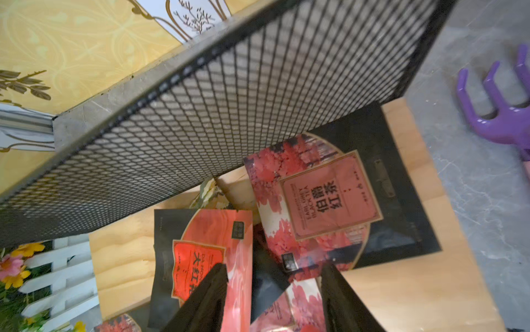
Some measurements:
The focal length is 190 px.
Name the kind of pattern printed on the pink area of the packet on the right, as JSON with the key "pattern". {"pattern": "floral"}
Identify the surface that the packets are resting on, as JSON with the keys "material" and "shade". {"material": "wood", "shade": "light"}
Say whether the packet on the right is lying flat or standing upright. lying flat
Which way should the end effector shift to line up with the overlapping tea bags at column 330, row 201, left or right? Right
